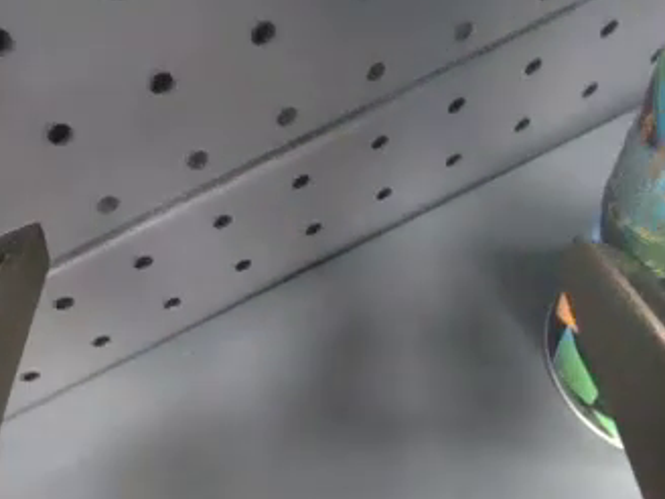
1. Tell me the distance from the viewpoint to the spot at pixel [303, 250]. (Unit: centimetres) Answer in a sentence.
In camera coordinates, the spot at pixel [303, 250] has a depth of 20.7cm.
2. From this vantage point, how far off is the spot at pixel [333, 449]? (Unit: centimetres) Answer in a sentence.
The spot at pixel [333, 449] lies at roughly 18.2cm from the camera.
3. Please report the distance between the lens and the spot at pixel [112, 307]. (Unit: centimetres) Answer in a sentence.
The spot at pixel [112, 307] lies at roughly 18.3cm from the camera.
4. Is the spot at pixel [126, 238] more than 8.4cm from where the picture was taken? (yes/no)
yes
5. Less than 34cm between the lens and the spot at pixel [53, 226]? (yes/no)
yes
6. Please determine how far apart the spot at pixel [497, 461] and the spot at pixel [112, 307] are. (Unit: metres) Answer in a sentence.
A string stretched from the spot at pixel [497, 461] to the spot at pixel [112, 307] would measure 0.113m.
